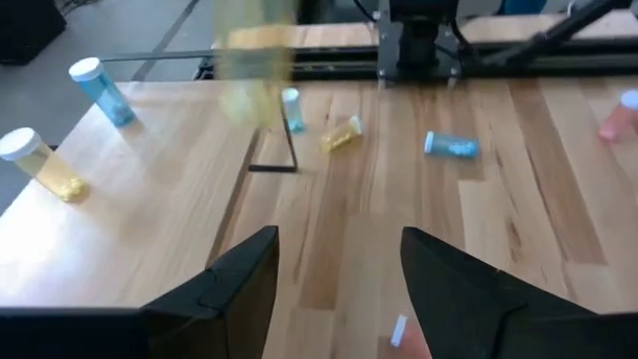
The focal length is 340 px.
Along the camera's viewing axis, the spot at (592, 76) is 19.6 inches out.
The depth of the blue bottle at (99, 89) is 11.9 inches.
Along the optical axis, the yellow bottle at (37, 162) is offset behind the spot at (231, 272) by 6.8 inches.
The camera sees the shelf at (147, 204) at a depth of 10.3 inches.
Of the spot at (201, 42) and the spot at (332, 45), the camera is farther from the spot at (201, 42).
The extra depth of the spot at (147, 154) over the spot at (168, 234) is 2.2 inches.
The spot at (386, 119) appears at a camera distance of 19.6 inches.
